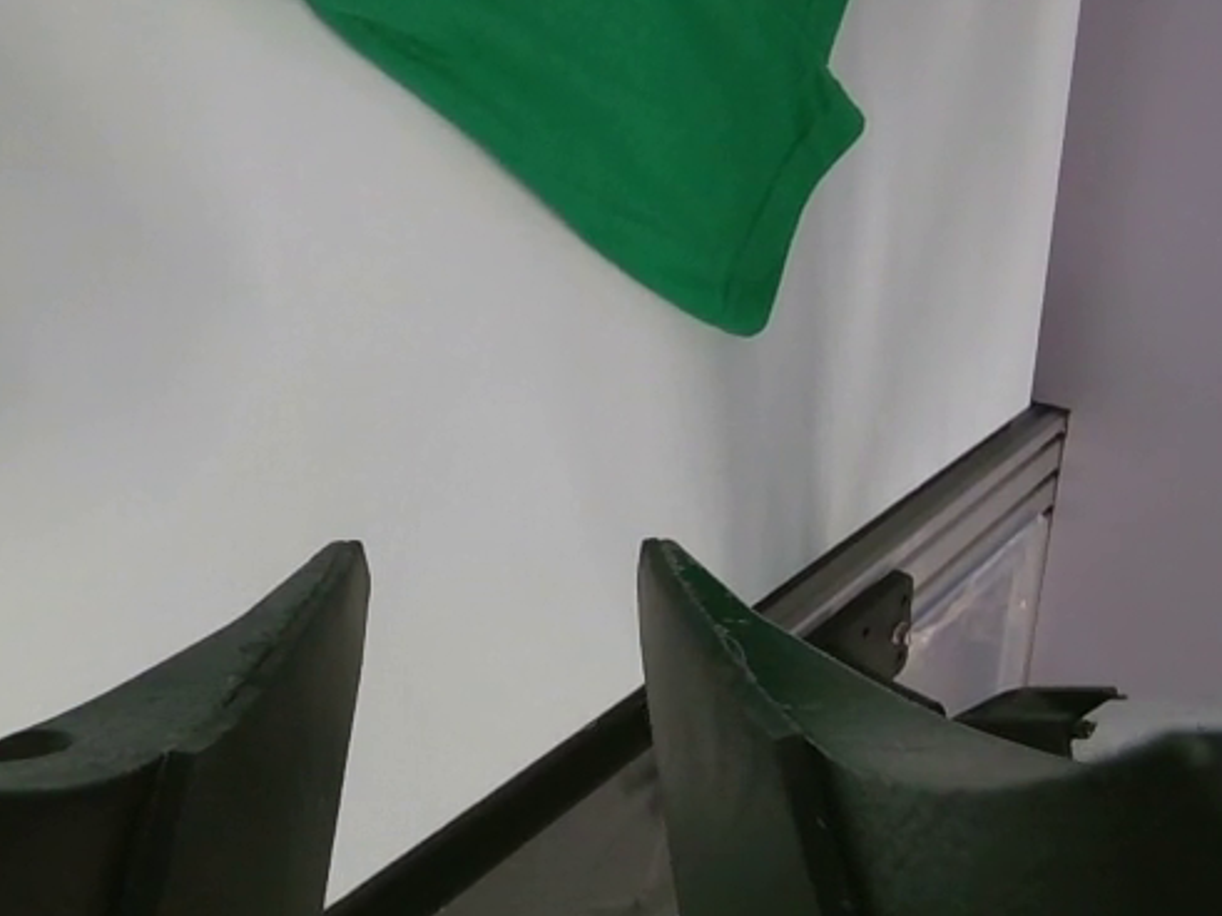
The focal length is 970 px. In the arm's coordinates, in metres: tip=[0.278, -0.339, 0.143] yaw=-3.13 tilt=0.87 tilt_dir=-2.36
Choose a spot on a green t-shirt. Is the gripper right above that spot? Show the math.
Green t-shirt: pixel (618, 13)
Spot straight below the gripper: (165, 385)
Error right in the image ≈ 0.153 m
Error up in the image ≈ 0.094 m
Image right, in the arm's axes = (cos(yaw), sin(yaw)) = (cos(-3.13), sin(-3.13)) = (-1.000, -0.012)
Image up, in the arm's axes = (-sin(yaw), cos(yaw)) = (0.012, -1.000)
Move = error right × image right + error up × image up = 0.153 × (-1.000, -0.012) + 0.094 × (0.012, -1.000) = (-0.152, -0.096) m
Target = tip + move = (0.278, -0.339) + (-0.152, -0.096) = (0.126, -0.435) m
Distance to move = √((-0.152)² + (-0.096)²) = 0.180 m
Lined up (within 0.02 m)? 0.180 ≥ 0.02, so no
